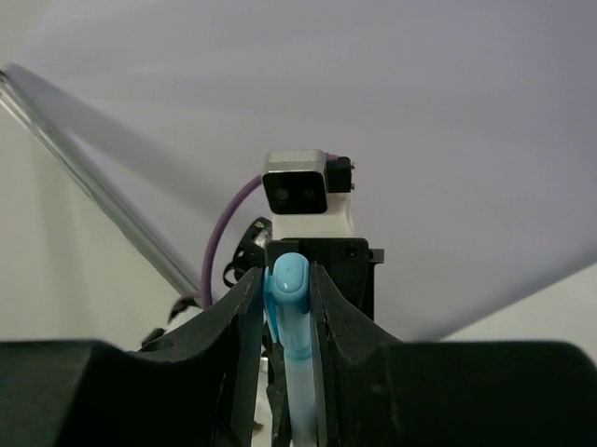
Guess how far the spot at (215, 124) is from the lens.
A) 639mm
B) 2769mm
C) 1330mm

A

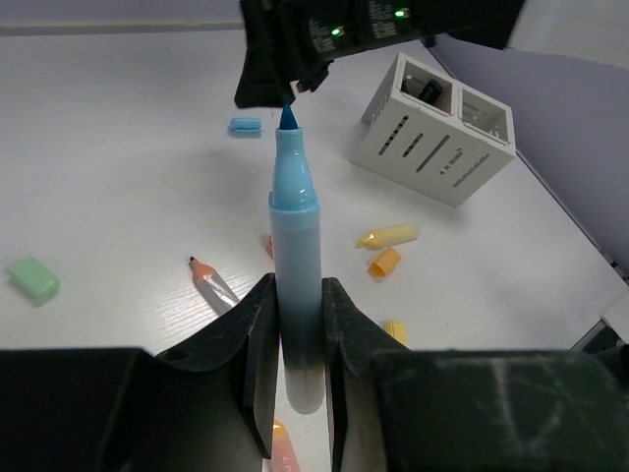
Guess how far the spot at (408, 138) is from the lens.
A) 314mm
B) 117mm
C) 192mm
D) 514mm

D

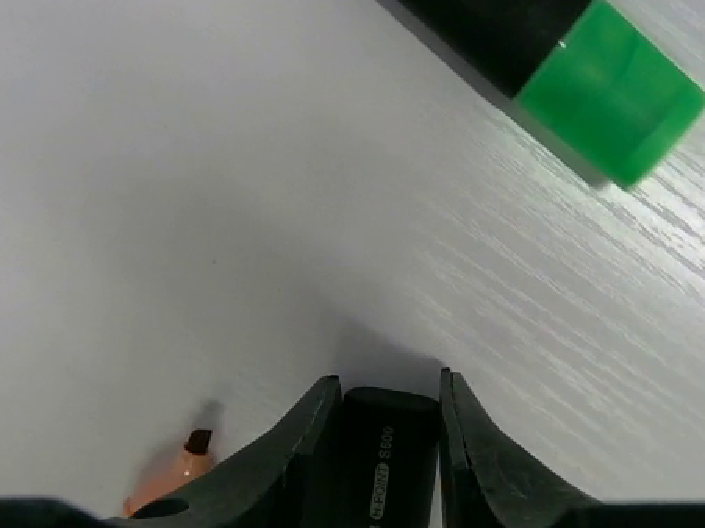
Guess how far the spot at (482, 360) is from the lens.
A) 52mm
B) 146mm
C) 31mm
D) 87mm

B

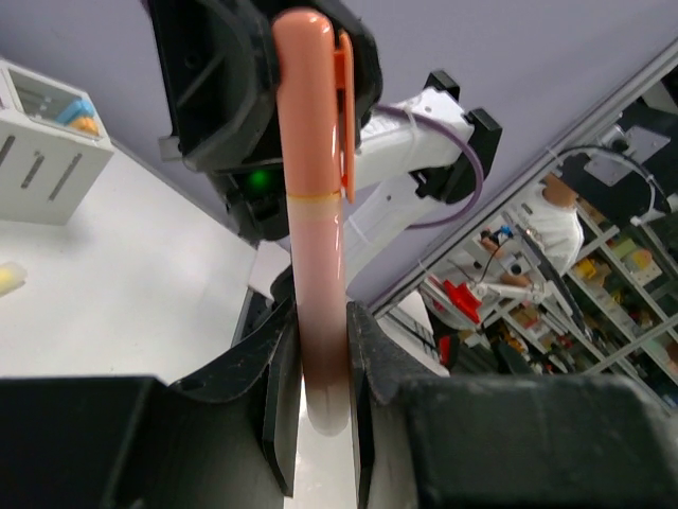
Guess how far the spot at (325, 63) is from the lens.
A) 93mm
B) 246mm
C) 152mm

A

